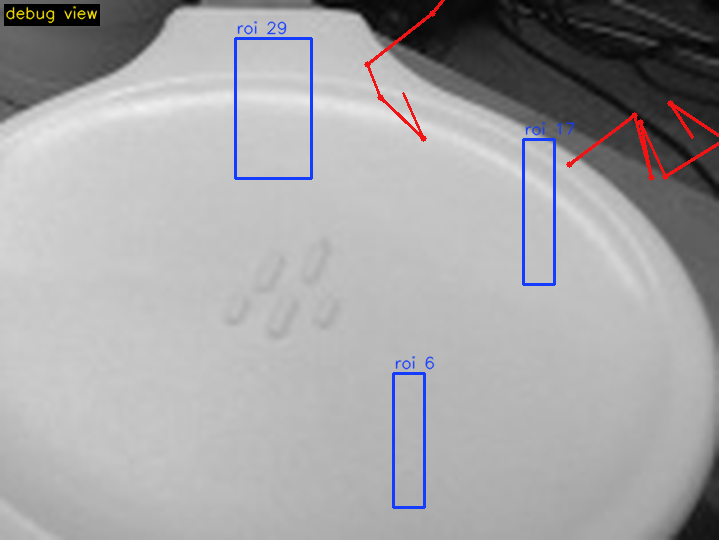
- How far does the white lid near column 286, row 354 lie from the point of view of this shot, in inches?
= 2.7
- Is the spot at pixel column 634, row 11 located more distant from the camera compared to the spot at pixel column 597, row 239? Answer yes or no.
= Yes
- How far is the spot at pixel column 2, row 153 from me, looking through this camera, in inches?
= 3.1
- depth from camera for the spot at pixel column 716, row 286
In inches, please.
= 18.2
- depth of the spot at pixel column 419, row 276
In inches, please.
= 3.0
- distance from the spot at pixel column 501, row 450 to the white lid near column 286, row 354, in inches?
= 0.6
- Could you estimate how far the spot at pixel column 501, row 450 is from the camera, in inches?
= 2.6
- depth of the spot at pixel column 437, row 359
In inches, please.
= 2.8
